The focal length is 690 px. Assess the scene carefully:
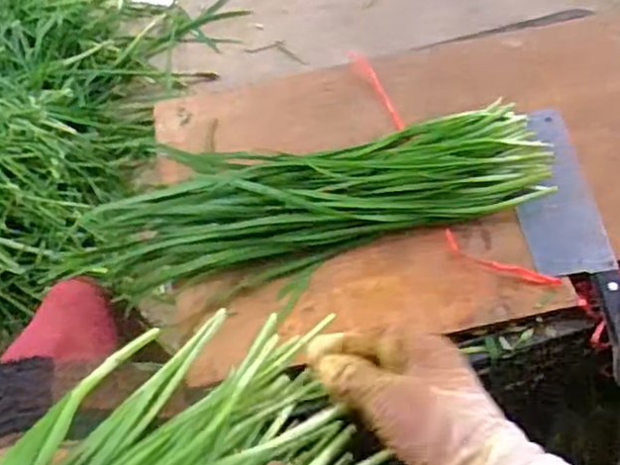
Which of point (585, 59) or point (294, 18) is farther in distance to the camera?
point (294, 18)

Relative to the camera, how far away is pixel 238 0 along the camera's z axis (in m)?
1.16

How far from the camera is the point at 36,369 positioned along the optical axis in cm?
38.2

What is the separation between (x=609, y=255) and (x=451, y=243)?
13.5cm

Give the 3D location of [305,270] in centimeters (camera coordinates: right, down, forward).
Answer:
(-0.4, 3.4, 60.2)

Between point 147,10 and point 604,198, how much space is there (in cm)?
82.7

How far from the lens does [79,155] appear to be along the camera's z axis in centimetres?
92.9

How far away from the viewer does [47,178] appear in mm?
882

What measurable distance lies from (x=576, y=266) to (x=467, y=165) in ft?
0.42

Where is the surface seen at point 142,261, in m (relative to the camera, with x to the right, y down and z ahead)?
(-0.152, 0.026, 0.622)

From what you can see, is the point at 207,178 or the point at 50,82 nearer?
the point at 207,178

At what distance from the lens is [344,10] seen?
3.686 ft

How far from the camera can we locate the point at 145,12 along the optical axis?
114.6 cm

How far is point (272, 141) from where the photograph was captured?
2.213 feet

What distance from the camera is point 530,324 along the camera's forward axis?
580 mm

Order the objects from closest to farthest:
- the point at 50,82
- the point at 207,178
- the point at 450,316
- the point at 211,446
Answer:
the point at 211,446
the point at 450,316
the point at 207,178
the point at 50,82

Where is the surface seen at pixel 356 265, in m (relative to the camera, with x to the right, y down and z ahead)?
(0.040, 0.029, 0.601)

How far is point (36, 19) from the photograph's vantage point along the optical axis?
103.2 centimetres

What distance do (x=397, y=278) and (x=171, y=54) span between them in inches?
26.45

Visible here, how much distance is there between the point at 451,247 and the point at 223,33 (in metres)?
0.69

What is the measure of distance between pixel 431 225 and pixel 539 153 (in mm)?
112

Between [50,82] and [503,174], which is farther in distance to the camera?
[50,82]

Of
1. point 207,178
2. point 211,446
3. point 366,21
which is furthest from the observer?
point 366,21
